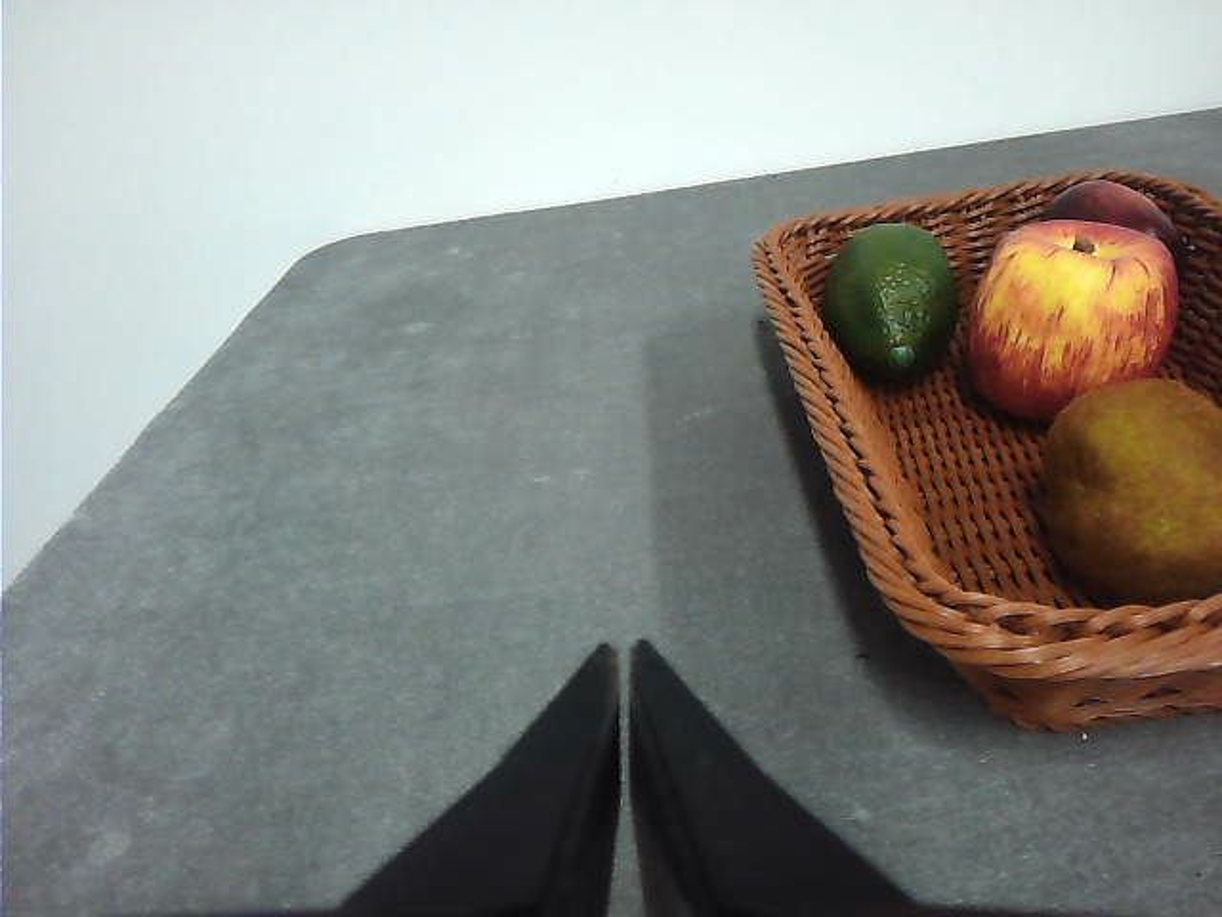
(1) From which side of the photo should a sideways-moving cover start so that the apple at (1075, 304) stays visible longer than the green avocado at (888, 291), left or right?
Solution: left
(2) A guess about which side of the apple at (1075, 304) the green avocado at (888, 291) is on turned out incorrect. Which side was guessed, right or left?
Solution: right
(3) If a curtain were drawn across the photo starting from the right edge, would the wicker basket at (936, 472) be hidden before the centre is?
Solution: yes
